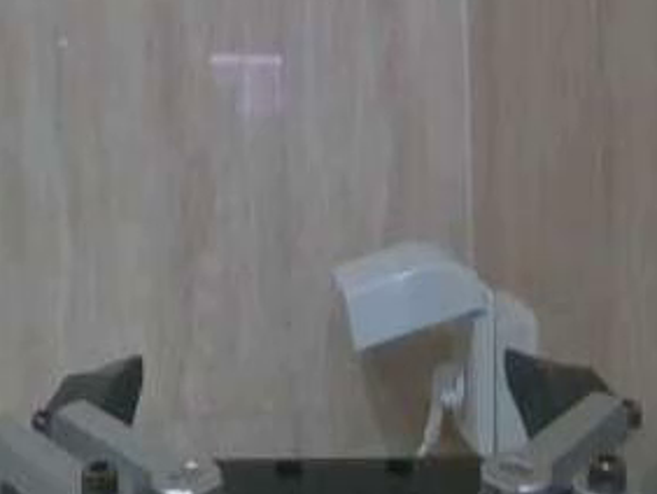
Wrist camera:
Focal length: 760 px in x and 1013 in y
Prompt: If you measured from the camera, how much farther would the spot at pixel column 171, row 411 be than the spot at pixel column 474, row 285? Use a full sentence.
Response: The depth of the spot at pixel column 171, row 411 exceeds that of the spot at pixel column 474, row 285 by 10.1 centimeters.

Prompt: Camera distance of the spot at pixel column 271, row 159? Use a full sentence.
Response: Along the camera's viewing axis, the spot at pixel column 271, row 159 is 71.7 centimeters out.

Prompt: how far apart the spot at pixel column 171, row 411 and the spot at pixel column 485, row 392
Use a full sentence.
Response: The spot at pixel column 171, row 411 and the spot at pixel column 485, row 392 are 28.9 centimeters apart.

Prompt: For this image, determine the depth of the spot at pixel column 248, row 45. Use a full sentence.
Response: In this image, the depth of the spot at pixel column 248, row 45 is roughly 70.6 centimeters.

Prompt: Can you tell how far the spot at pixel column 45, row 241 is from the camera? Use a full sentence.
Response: In camera coordinates, the spot at pixel column 45, row 241 has a depth of 68.7 centimeters.

